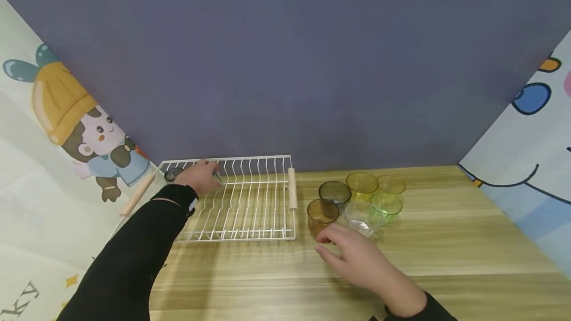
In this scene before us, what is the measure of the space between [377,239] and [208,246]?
0.430 m

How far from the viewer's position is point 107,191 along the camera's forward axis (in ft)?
1.628

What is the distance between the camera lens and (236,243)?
1.760 ft

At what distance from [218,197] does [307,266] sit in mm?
318

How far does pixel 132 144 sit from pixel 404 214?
786 mm

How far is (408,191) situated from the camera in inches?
25.52

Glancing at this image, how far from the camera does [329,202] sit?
0.520 m

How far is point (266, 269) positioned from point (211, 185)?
0.837 ft

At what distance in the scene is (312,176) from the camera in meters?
0.713

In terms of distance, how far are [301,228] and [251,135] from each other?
0.344m

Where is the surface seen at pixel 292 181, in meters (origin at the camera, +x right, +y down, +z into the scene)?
(0.023, 0.058, 0.523)

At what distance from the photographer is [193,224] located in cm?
57.8

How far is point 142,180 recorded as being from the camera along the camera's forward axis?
584 millimetres

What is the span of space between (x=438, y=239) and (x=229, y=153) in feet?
1.992

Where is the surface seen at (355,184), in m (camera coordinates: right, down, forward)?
(0.215, 0.079, 0.622)

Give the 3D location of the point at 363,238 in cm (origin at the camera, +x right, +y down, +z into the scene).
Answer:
(13.7, 14.8, 35.4)

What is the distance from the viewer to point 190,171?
0.519 meters

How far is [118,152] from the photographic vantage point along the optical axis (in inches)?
21.25
